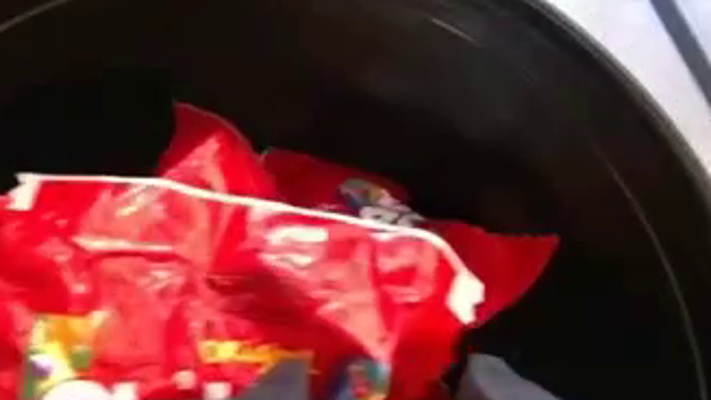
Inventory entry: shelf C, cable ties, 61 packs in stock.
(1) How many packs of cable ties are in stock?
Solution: 61 packs
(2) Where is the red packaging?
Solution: The red packaging is in the dark round container.
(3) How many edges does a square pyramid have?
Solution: Eight edges
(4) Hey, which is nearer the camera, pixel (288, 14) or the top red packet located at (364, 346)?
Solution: the top red packet located at (364, 346)
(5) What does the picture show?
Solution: A blurry close-up shows shiny, crumpled red packaging inside a dark, round container.
